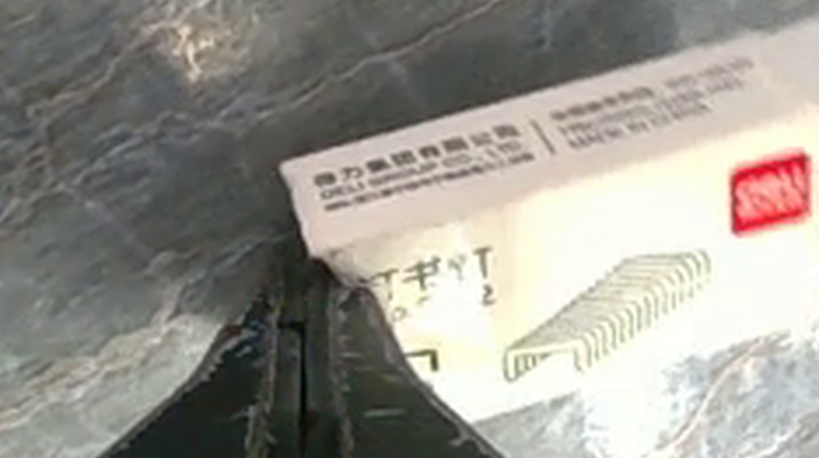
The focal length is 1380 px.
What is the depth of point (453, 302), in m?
0.138
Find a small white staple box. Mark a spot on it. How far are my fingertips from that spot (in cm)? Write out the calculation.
Where the fingertips would meet: pixel (302, 304), depth ≈ 14.9 cm
Small white staple box: pixel (561, 239), depth ≈ 13.6 cm
Ahead = object depth - fingertip depth = 13.6 - 14.9 = -1.3 cm
Right of the fingertips ≈ 2.6 cm
Down from the fingertips ≈ -0.8 cm
Total distance = √(ahead² + right² + down²) = √((-1.3)² + 2.6² + (-0.8)²) = 3.0 cm
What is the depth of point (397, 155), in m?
0.141
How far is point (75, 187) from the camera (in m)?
0.134
